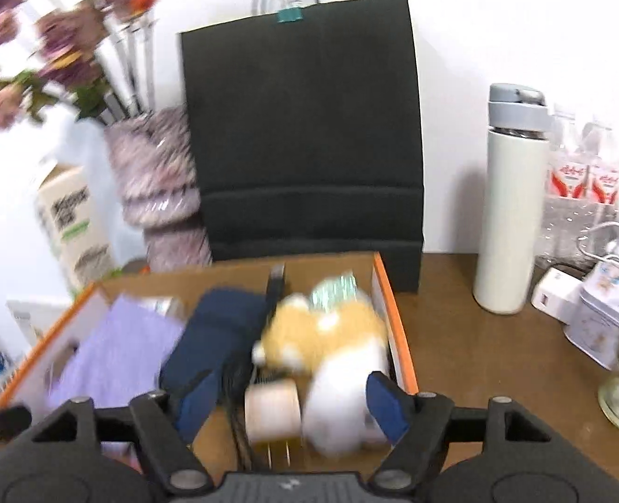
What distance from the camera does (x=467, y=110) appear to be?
1.285 ft

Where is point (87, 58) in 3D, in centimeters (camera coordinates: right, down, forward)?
(-22.5, -21.3, 26.9)

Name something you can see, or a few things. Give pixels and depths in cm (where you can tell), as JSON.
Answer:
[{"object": "white flask", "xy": [511, 209], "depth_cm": 29.1}, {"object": "cloth", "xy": [118, 360], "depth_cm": 26.4}, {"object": "cable", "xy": [277, 280]}, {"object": "plush toy", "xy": [338, 355], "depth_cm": 23.8}, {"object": "tape roll", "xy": [273, 409], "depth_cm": 22.5}, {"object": "charger", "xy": [556, 291], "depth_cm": 31.7}]

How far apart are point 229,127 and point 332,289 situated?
20.9cm

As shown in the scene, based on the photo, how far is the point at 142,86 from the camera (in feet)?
1.161

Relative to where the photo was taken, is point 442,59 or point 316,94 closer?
point 316,94

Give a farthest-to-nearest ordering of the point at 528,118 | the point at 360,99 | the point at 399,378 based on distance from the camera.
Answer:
1. the point at 360,99
2. the point at 528,118
3. the point at 399,378

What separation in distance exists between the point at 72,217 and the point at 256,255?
9.69 inches

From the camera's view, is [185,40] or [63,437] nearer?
[63,437]

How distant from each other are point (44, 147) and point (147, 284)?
1.624 feet

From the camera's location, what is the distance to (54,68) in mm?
250

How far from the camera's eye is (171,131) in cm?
38.7

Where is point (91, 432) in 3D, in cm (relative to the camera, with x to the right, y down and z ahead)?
(-5.0, 4.0, 6.1)

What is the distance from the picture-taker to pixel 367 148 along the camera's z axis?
1.102 feet

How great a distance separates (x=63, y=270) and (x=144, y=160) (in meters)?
0.192

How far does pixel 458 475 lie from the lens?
1.98 inches

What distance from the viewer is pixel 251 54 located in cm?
32.2

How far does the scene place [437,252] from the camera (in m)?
0.471
